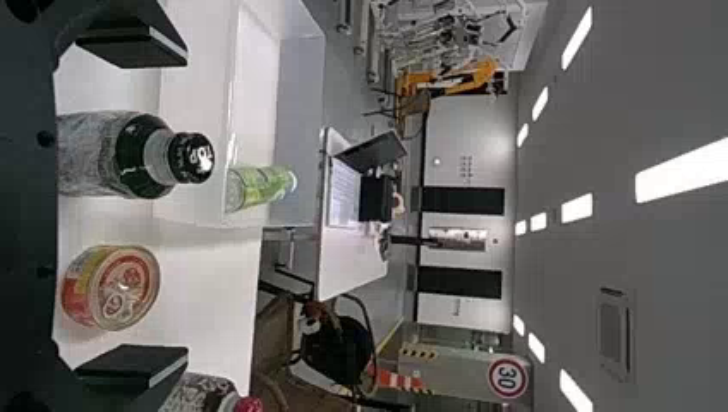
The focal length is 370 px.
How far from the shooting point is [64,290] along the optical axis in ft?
0.947

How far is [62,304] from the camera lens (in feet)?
0.954

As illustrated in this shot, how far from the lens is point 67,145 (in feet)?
0.813
